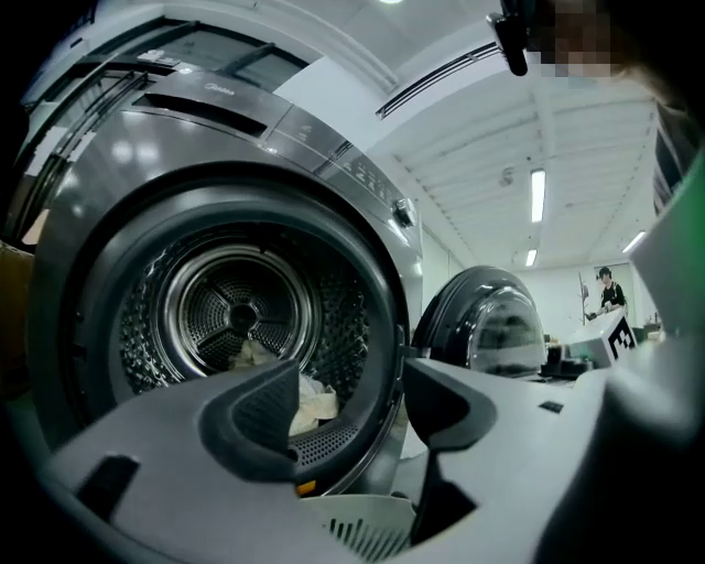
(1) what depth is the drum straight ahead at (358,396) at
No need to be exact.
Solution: about 30 centimetres
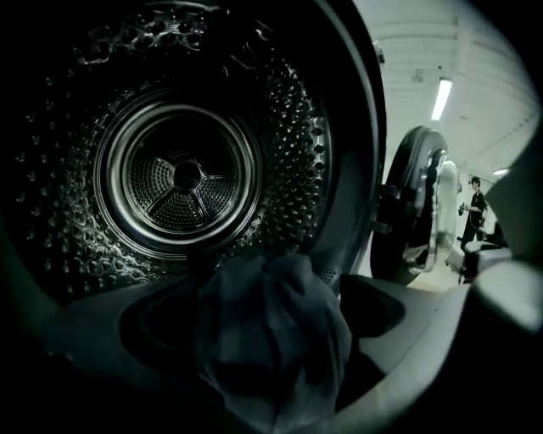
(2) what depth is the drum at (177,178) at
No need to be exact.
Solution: about 36 centimetres
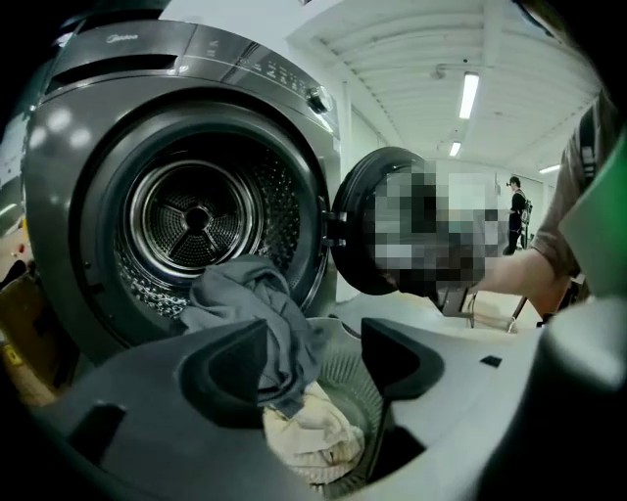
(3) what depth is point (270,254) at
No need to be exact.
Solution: about 67 centimetres
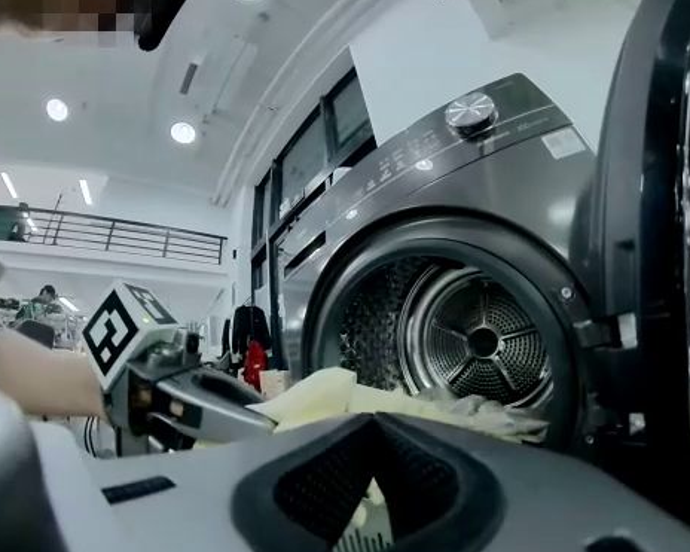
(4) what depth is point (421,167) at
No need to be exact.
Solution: about 28 centimetres
